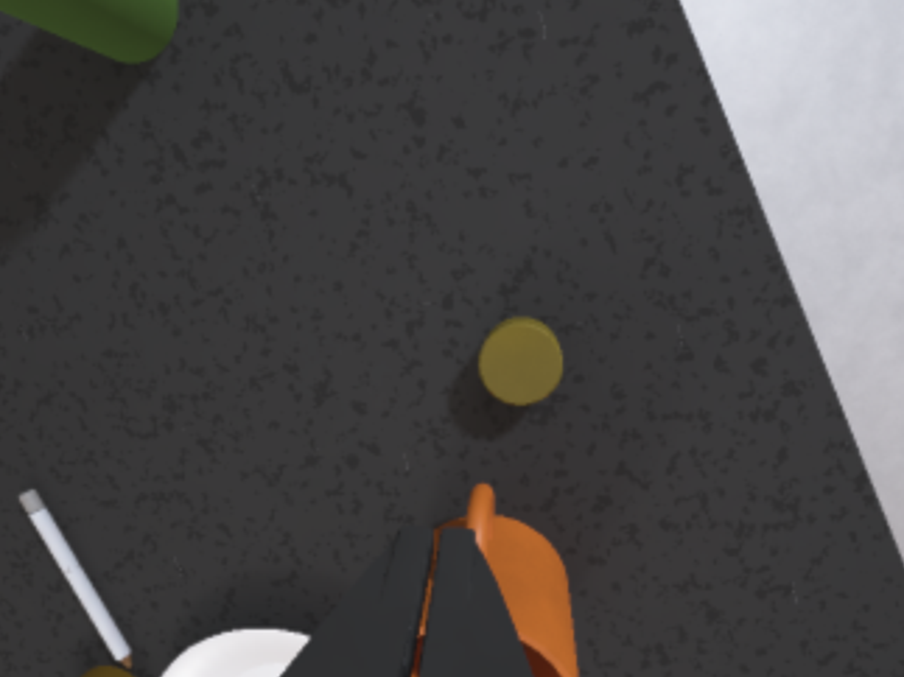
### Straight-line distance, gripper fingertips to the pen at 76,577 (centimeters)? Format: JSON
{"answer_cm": 32.3}

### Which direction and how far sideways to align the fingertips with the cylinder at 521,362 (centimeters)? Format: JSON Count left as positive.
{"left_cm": -2.6}

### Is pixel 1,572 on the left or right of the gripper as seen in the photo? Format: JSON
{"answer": "left"}

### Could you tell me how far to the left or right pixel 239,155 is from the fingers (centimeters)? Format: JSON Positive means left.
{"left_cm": 11.2}

